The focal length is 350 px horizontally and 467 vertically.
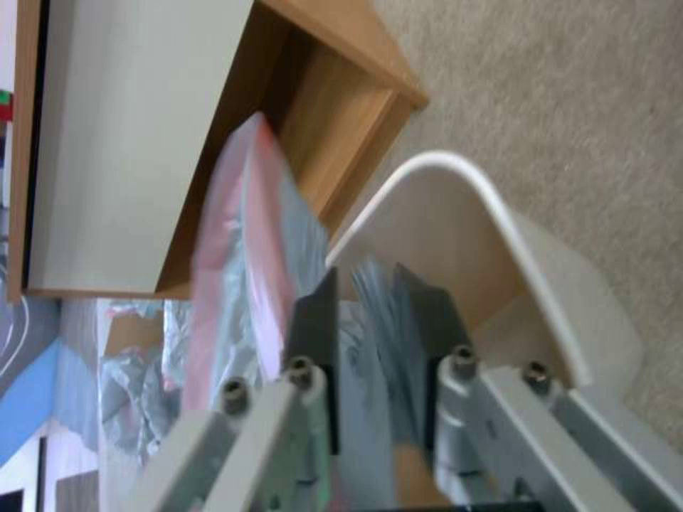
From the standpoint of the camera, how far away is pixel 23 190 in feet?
1.096

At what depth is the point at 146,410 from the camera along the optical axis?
0.874 meters

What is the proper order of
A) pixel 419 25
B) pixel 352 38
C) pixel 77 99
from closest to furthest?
pixel 77 99 → pixel 352 38 → pixel 419 25

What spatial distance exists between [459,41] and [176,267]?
50.4cm

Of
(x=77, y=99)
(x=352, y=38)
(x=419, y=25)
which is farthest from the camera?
(x=419, y=25)

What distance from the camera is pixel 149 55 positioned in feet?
1.076

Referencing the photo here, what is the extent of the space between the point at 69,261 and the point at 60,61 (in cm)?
21.0

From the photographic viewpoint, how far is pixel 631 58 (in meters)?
0.338

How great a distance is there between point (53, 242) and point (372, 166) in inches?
17.12

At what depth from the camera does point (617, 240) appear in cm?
33.4

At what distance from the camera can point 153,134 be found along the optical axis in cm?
37.8

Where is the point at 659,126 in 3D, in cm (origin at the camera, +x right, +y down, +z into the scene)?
(29.2, -9.0, 31.8)

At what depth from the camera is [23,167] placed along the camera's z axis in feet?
1.050

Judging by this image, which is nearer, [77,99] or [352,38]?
[77,99]

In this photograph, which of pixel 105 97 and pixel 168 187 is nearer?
pixel 105 97

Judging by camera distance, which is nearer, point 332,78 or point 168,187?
point 168,187

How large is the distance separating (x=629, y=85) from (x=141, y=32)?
46.5 centimetres

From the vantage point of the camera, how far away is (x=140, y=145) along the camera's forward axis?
1.246ft

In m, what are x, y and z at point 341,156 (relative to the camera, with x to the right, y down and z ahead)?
(-0.003, -0.118, 0.549)

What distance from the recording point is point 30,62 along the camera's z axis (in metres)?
0.275

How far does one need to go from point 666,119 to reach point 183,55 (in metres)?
0.457

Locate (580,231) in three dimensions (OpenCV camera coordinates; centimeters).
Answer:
(24.6, -1.9, 35.7)

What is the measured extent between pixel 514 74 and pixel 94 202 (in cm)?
51.1
